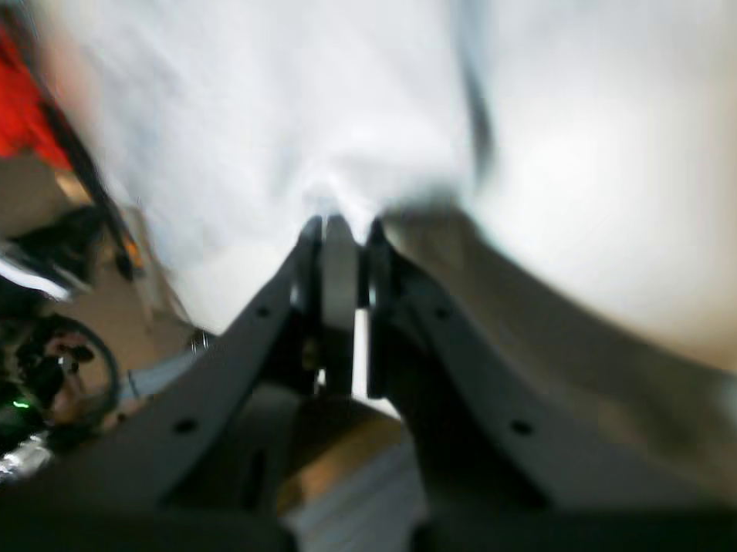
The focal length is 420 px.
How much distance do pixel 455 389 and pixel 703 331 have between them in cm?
4.9

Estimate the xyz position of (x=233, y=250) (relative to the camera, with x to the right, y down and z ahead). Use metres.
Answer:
(-0.094, -0.017, 0.291)

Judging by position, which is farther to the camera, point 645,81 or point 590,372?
point 590,372

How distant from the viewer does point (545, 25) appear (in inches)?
3.07

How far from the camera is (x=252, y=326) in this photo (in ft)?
0.260

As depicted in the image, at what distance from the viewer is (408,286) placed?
94 millimetres

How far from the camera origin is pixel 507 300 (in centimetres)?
11.3

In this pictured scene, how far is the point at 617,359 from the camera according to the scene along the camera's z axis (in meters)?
0.094

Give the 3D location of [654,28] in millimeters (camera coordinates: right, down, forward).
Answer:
(44, -38, 66)

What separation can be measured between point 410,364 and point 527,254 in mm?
41

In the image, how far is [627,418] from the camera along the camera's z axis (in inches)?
3.87

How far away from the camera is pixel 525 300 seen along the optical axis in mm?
107

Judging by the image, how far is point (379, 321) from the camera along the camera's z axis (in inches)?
3.59

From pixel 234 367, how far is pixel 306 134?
0.109 meters

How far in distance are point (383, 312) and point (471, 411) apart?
34 mm

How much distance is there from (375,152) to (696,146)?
0.081 m

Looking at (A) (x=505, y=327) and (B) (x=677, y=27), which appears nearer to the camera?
(B) (x=677, y=27)

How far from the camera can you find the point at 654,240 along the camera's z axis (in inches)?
3.09

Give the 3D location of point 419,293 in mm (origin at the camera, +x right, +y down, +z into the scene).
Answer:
(11, 4, 91)

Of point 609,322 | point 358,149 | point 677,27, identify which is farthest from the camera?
point 358,149

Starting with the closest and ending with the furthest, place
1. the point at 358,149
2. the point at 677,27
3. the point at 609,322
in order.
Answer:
1. the point at 677,27
2. the point at 609,322
3. the point at 358,149

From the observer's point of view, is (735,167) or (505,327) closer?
(735,167)

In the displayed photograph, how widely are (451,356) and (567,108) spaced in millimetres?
52
